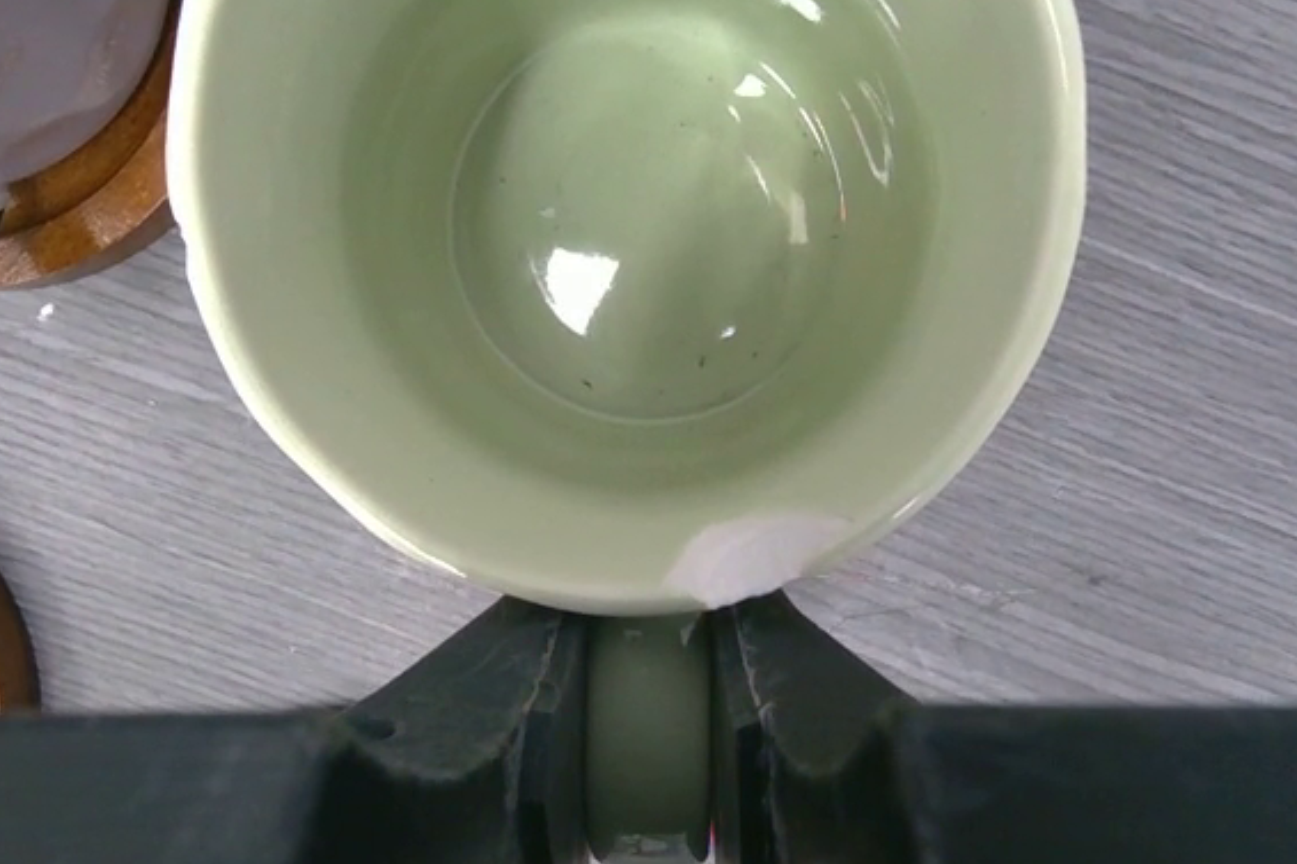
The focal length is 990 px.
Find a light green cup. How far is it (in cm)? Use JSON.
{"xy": [631, 127], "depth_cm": 13.9}
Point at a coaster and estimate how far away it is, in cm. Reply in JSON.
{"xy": [85, 218], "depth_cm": 17.7}
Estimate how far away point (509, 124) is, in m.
0.136
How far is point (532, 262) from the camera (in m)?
0.141
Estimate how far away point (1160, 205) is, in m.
0.187
